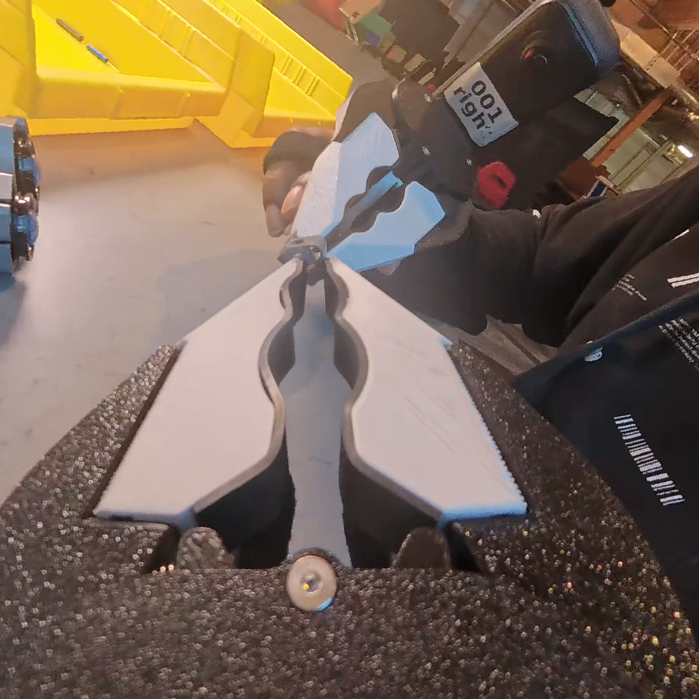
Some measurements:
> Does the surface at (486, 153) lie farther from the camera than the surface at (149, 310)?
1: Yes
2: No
1
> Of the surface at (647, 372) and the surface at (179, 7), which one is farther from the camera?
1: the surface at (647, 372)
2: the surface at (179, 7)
2
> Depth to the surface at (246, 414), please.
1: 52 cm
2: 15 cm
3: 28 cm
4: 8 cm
4
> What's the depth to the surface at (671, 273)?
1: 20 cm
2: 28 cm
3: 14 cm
2
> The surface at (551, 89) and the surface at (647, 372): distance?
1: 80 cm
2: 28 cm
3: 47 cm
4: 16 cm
4
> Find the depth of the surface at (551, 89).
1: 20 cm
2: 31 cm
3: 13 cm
1
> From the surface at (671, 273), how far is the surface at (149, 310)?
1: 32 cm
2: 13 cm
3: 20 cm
1
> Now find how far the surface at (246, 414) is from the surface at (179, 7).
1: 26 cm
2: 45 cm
2
